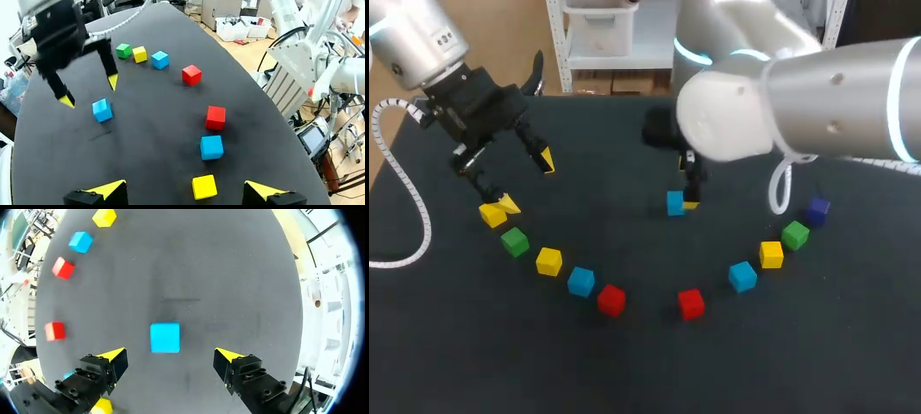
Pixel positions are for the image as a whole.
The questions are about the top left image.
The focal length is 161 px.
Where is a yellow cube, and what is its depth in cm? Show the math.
Location: (204, 185)
Opposite edges: (192, 190), (216, 185)
Apparent span = √((216 - 192)² + (190 - 185)²) = 25 px
Actual span ≈ 3.4 cm
Depth = focal length · actual span / apparent span = 161 · 3.4 / 25 = 21.9 cm
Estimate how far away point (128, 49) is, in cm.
38.8
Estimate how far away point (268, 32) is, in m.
1.991
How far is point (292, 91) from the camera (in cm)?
53.1
